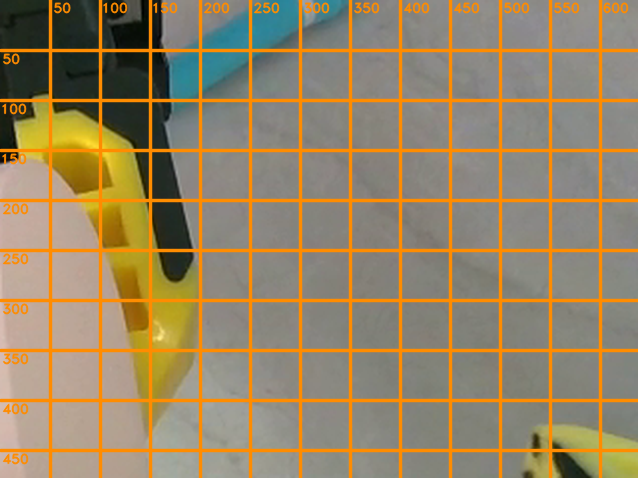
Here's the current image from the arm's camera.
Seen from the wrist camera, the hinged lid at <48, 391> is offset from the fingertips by 0.022 m left.
